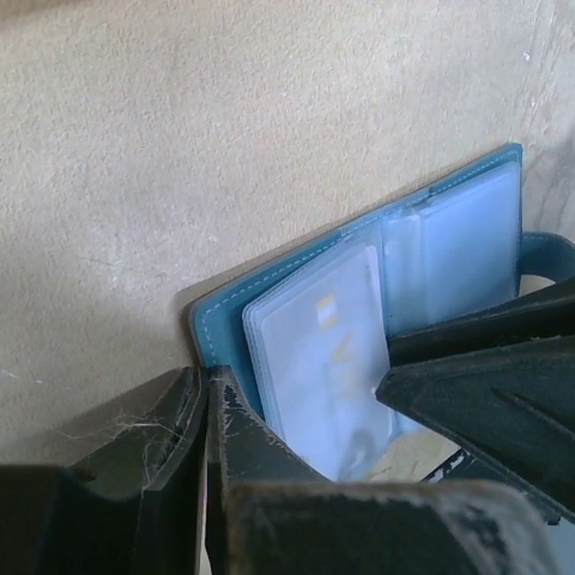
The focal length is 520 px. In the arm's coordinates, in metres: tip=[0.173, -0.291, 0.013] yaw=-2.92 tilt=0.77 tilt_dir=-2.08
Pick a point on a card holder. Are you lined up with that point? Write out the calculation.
Card holder: pixel (224, 314)
Where the gripper would land if lowered vertically: (198, 372)
Gap right in the picture ~ 0.005 m
Gap up in the picture ~ 0.019 m
Picture right, in the arm's axes = (cos(yaw), sin(yaw)) = (cos(-2.92), sin(-2.92)) = (-0.976, -0.220)
Picture up, in the arm's axes = (-sin(yaw), cos(yaw)) = (0.220, -0.976)
Move = gap right * picture right + gap up * picture up = 0.005 * (-0.976, -0.220) + 0.019 * (0.220, -0.976) = (-0.001, -0.020) m
New position = tip + move = (0.173, -0.291) + (-0.001, -0.020) = (0.172, -0.311) m
Distance to move = sqrt((-0.001)**2 + (-0.020)**2) = 0.02002 m
Lined up (within 0.02 m)? 0.02002 >= 0.02, so no
